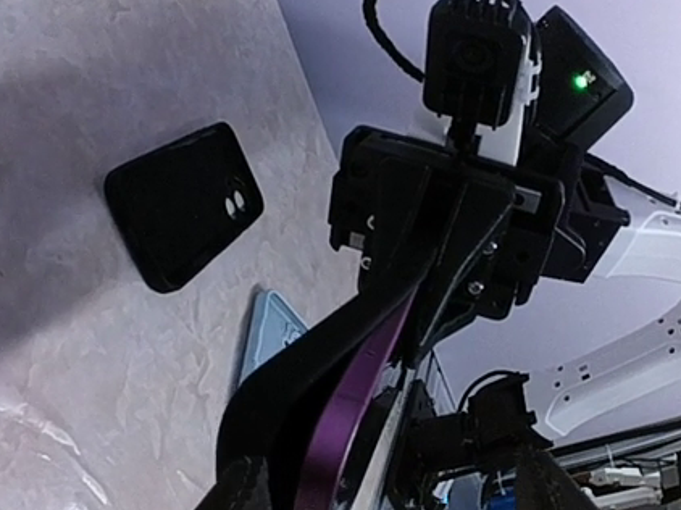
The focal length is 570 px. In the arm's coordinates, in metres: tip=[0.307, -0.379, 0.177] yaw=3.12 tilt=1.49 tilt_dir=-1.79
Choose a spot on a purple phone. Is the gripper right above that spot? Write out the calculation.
Purple phone: at (346, 407)
Spot straight below the gripper: (316, 492)
Offset right in the picture ≈ -0.004 m
Offset up in the picture ≈ 0.016 m
Picture right, in the arm's axes = (cos(yaw), sin(yaw)) = (cos(3.12), sin(3.12)) = (-1.000, 0.022)
Picture up, in the arm's axes = (-sin(yaw), cos(yaw)) = (-0.022, -1.000)
Move = offset right × picture right + offset up × picture up = -0.004 × (-1.000, 0.022) + 0.016 × (-0.022, -1.000) = (0.004, -0.016) m
New position = tip + move = (0.307, -0.379) + (0.004, -0.016) = (0.311, -0.395) m
Length of the move = √(0.004² + (-0.016)²) = 0.016 m
Lined up (within 0.02 m)? 0.016 < 0.02, so yes
